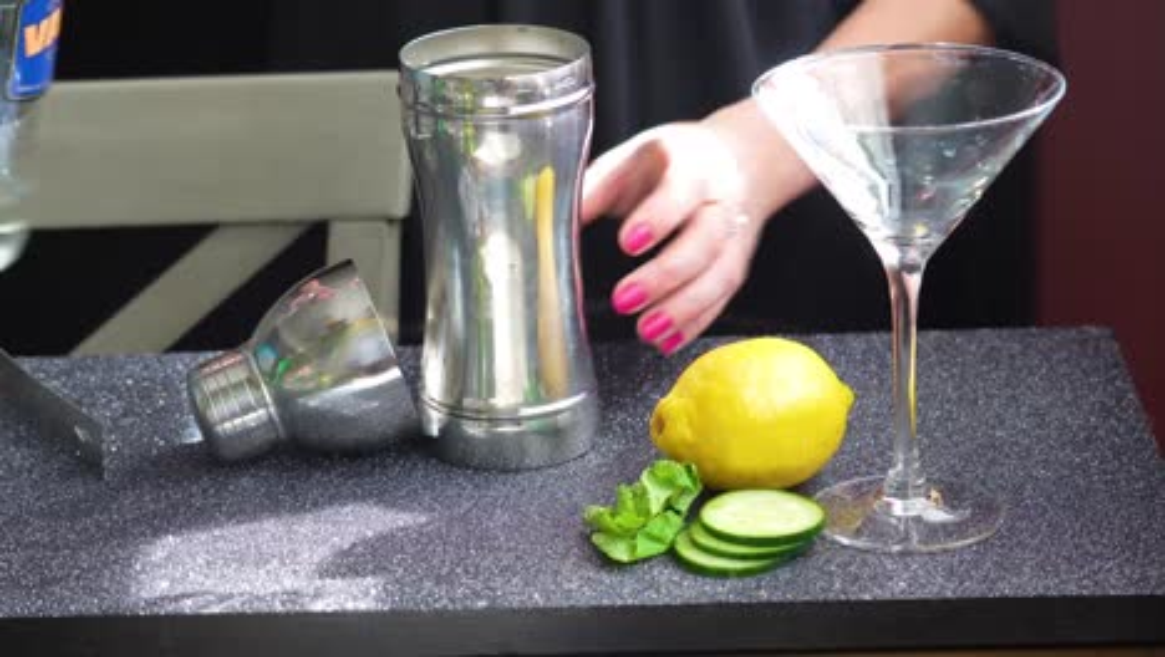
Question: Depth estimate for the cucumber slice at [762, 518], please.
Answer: 4.0 ft.

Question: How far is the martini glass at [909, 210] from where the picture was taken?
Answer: 4.0 ft.

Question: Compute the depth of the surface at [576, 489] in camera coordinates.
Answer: 4.2 ft.

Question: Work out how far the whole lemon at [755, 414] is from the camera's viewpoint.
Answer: 4.1 ft.

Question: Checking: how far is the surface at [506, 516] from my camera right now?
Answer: 4.2 ft.

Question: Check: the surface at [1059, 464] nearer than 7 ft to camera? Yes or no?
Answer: Yes.

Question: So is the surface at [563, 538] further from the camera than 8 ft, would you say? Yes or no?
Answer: No.

